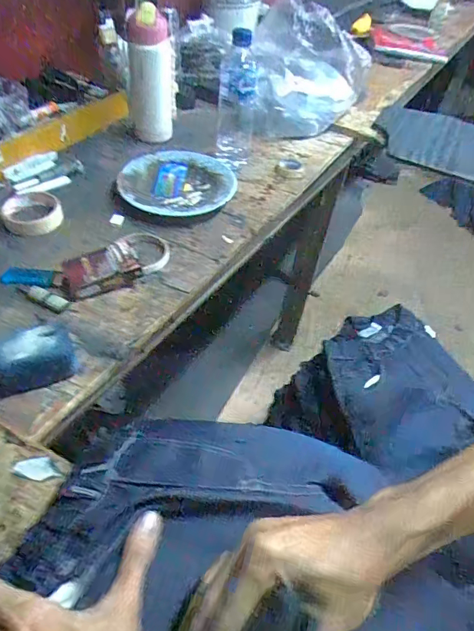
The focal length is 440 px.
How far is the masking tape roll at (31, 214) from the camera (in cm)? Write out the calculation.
Edges: (0, 214), (64, 214)
Physical span: about 10.0 cm
Span in pixels = 64 - 0 = 64 px
Distance from the camera = focal length * physical span / span in pixels = 440 * 10.0 / 64 = 68.8 cm
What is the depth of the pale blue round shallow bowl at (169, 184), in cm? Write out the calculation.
Edges: (115, 184), (237, 184)
Physical span: about 21.5 cm
Span in pixels = 237 - 115 = 122 px
Distance from the camera = focal length * physical span / span in pixels = 440 * 21.5 / 122 = 77.5 cm
